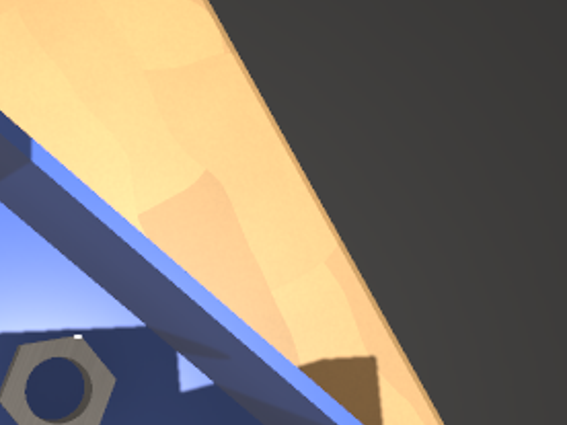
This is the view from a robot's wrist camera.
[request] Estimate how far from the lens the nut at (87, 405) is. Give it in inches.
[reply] Around 5.7 in.
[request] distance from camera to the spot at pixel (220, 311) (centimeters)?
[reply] Around 11.9 cm.
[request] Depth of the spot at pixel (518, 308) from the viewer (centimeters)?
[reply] Around 94.1 cm.
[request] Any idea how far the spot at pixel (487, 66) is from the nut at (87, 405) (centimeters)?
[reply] Around 88.1 cm.
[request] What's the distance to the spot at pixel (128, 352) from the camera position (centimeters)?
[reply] Around 15.5 cm.
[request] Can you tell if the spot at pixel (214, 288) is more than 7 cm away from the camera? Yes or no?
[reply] Yes.
